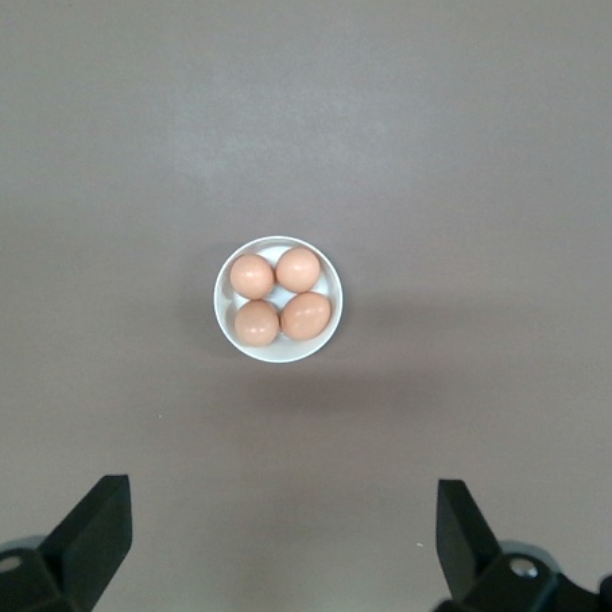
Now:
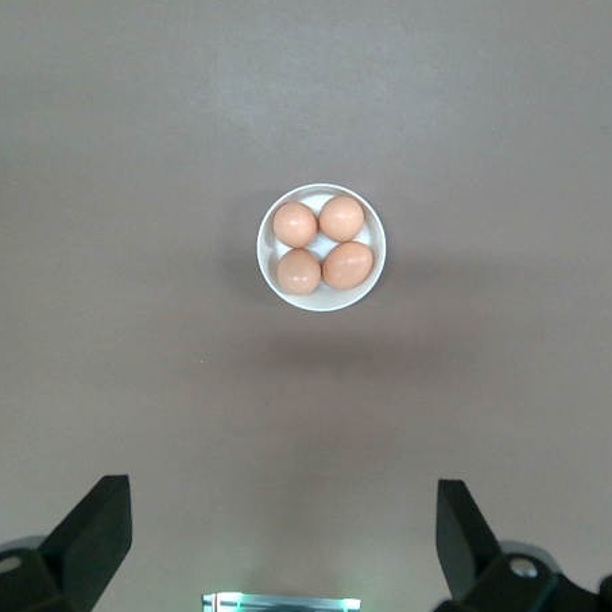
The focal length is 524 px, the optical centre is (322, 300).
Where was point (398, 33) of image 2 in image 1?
[350, 92]
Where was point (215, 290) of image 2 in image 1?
[173, 343]
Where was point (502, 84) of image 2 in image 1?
[451, 139]
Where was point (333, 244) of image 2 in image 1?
[291, 295]
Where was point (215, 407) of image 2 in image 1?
[174, 464]
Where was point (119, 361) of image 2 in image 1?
[74, 418]
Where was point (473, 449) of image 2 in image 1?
hidden
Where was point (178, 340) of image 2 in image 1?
[136, 394]
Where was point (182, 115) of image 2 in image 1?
[140, 170]
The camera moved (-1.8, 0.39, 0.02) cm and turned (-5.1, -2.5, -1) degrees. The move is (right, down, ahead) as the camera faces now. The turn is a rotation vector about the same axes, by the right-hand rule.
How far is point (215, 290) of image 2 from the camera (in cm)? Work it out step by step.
In image 1: (173, 343)
Lens distortion: small
Without the rotation = (173, 343) rotated by (5.1, 2.5, 1) degrees = (198, 294)
Parallax in x = 198 − 215 = -17 px
Pixels from centre = 198 − 322 = -124 px
Depth = (focal length × move right − pixels from centre × move ahead) ÷ parallax = (524 × (-1.8) − (-124) × 0.02) ÷ (-17) = (-943.2 − (-2.48)) ÷ (-17) = -940.72 ÷ (-17) = 55.3 cm
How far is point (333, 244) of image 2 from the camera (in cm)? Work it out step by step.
In image 1: (291, 295)
Lens distortion: small
Without the rotation = (291, 295) rotated by (5.1, 2.5, 1) degrees = (314, 248)
Parallax in x = 314 − 333 = -19 px
Pixels from centre = 314 − 322 = -8 px
Depth = (focal length × move right − pixels from centre × move ahead) ÷ parallax = (524 × (-1.8) − (-8) × 0.02) ÷ (-19) = (-943.2 − (-0.16)) ÷ (-19) = -943.04 ÷ (-19) = 49.6 cm
